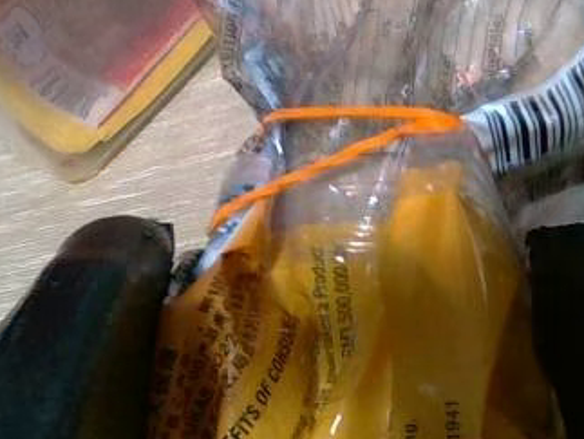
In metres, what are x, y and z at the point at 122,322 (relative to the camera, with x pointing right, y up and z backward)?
(-0.018, -0.011, -0.077)

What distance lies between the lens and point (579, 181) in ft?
0.342

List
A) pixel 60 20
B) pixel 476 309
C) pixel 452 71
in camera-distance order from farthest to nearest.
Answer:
pixel 60 20
pixel 452 71
pixel 476 309

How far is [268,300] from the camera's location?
0.274 ft

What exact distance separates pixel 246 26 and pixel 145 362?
5.4 centimetres

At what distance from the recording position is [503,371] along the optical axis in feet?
0.254

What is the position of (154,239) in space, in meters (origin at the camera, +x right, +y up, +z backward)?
(-0.017, -0.002, -0.091)

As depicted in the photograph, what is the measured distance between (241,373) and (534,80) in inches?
2.17

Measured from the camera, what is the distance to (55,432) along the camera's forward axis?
0.206 ft

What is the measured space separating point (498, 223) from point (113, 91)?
0.121 metres

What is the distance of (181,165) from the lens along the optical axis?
0.173 meters

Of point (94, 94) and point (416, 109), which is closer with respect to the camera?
point (416, 109)

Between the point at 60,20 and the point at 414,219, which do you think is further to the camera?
the point at 60,20

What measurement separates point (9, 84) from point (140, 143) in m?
0.034

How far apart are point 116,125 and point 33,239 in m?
0.035

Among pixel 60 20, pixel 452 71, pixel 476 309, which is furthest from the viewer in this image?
pixel 60 20

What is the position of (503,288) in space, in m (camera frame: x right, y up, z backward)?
(0.023, -0.007, -0.080)

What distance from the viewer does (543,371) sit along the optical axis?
0.277ft

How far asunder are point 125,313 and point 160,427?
0.014m

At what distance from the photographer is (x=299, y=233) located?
0.087m

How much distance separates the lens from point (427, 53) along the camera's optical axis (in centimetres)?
10.3

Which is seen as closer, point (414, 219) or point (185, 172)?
point (414, 219)

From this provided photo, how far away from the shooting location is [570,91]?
0.097 metres
